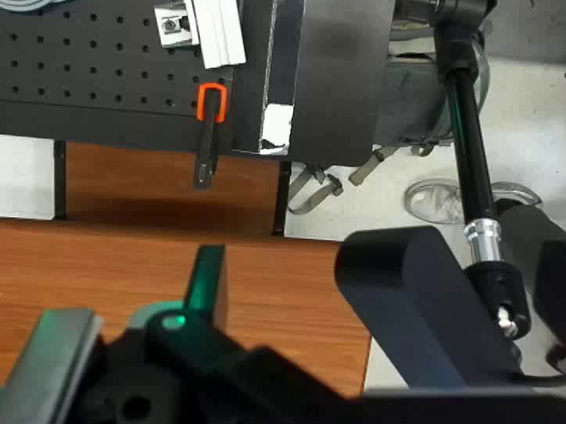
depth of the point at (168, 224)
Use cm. 129.7cm
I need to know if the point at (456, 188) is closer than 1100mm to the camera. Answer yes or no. no
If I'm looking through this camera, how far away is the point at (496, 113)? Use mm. 1376mm
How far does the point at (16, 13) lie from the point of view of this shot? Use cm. 55.0cm
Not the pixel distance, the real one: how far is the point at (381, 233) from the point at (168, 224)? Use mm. 1127mm
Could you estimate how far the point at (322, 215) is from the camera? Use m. 1.400m
